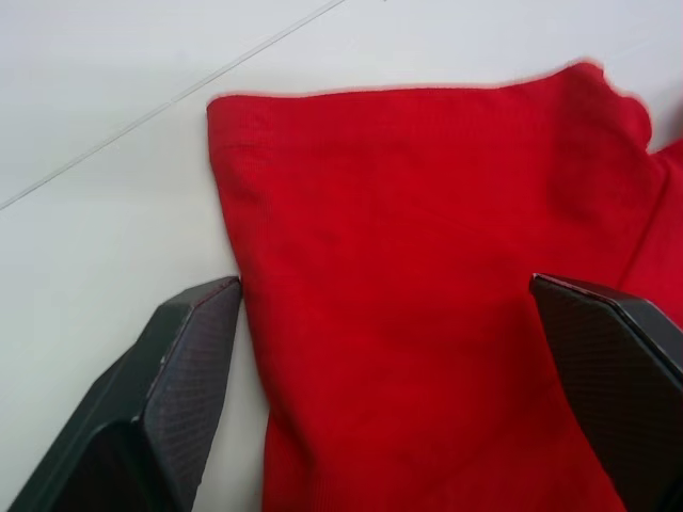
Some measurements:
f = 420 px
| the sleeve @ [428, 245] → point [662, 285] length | 6 centimetres |
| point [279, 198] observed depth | 11 centimetres |
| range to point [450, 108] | 13 centimetres |
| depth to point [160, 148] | 12 centimetres |
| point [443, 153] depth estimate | 12 centimetres |
